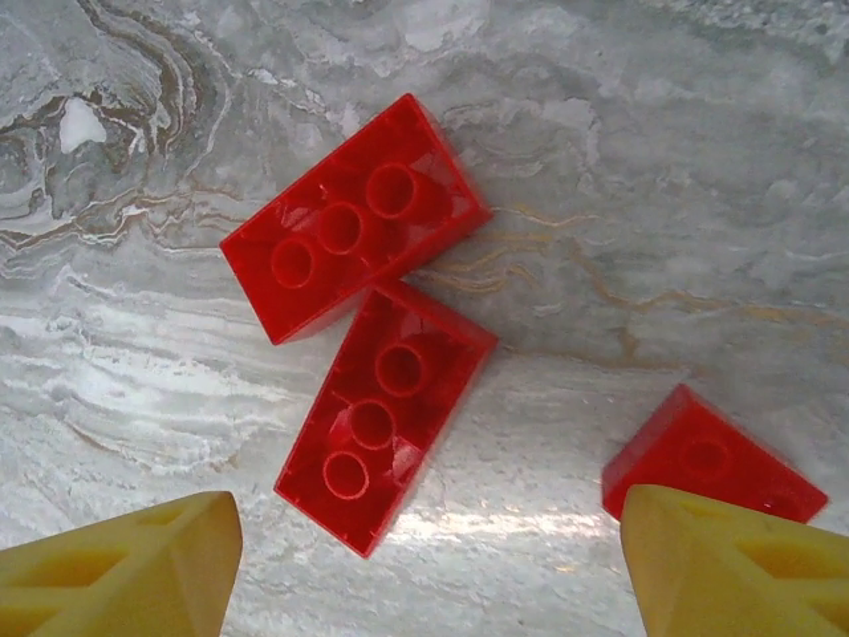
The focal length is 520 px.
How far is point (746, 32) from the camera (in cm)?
11.4
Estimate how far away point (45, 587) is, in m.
0.065
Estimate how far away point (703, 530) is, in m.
0.072
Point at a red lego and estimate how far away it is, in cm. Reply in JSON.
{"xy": [411, 354], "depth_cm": 12.7}
